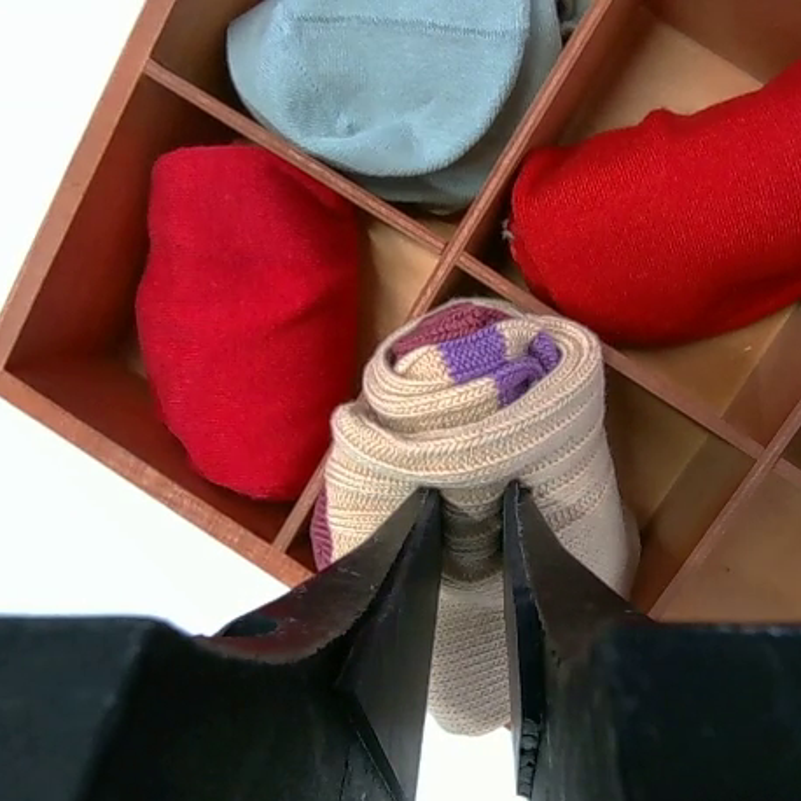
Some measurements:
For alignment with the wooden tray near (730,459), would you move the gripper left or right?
That's right.

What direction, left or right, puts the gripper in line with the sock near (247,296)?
Hmm, left.

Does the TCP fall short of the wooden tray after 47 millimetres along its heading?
No

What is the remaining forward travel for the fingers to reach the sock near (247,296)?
Looks like 46 millimetres.

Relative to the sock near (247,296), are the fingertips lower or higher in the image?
In the image, the fingertips appear lower than the sock near (247,296).

